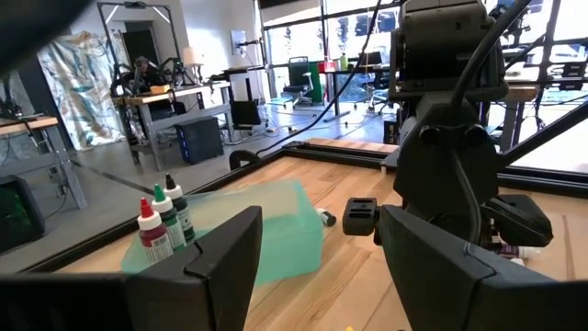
Fingers up or down in cam image for the red-capped bottle near (156, 243) = Down.
sideways alignment to the red cap near (145, 207) = Left: 208 mm.
lateral correction for the red-capped bottle near (156, 243) = Left: 196 mm.
